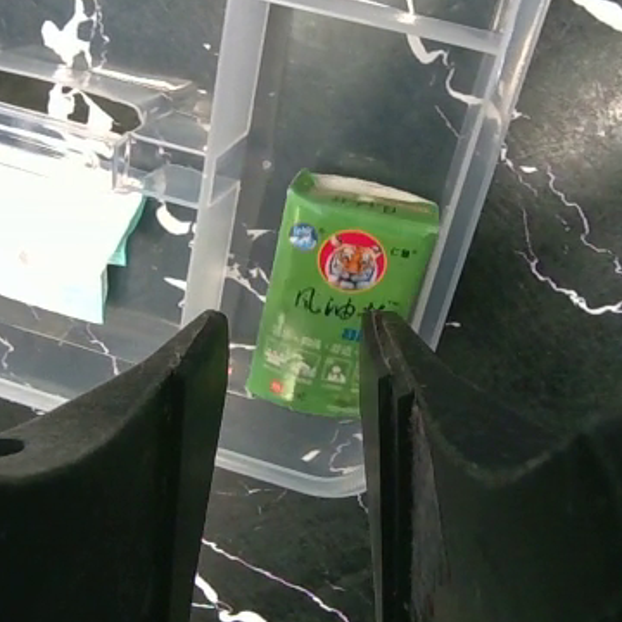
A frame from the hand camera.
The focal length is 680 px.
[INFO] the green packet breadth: 3 cm
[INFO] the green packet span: 6 cm
